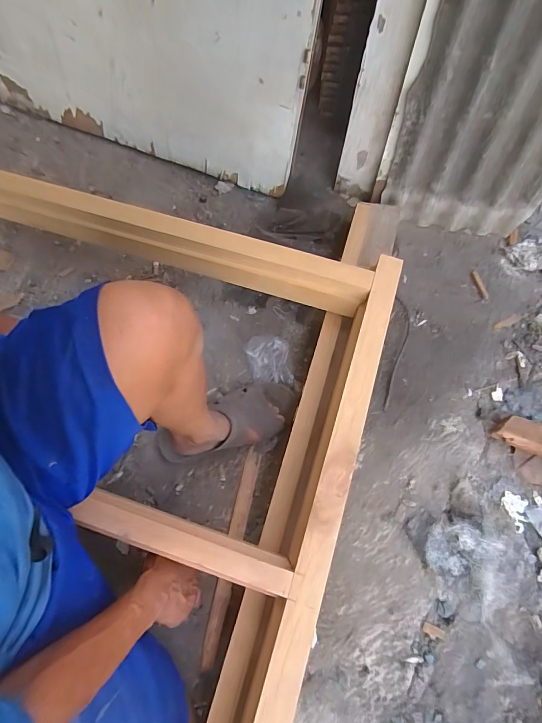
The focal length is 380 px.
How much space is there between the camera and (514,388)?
2.675ft

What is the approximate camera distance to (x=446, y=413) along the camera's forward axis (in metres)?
0.781

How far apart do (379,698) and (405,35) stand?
1202 millimetres

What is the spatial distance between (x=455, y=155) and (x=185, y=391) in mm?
812

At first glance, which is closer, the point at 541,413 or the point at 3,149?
the point at 541,413

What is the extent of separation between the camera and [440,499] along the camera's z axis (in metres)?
0.712

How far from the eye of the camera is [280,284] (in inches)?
29.55

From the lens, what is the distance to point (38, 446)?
0.368 m

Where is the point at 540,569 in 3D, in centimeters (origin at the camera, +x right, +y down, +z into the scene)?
(48.7, 37.6, 68.0)

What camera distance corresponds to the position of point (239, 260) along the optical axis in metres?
0.730

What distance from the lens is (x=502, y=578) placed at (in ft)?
2.192

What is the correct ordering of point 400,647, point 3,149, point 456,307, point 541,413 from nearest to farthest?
point 400,647 → point 541,413 → point 456,307 → point 3,149

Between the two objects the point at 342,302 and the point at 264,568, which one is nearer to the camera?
the point at 264,568

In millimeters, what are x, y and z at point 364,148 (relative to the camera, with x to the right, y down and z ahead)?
(230, -520, 919)

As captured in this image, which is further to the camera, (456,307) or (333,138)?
(333,138)

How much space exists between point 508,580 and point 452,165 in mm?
855

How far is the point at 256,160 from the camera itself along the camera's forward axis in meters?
0.938

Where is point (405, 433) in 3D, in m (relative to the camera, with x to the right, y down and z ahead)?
(0.274, 0.147, 0.769)

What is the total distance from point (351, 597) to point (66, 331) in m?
0.639

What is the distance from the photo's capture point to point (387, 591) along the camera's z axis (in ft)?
2.169

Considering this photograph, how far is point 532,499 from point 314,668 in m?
0.516

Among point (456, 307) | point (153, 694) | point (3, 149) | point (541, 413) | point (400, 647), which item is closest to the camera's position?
point (153, 694)

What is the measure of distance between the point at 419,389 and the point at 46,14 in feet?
3.723
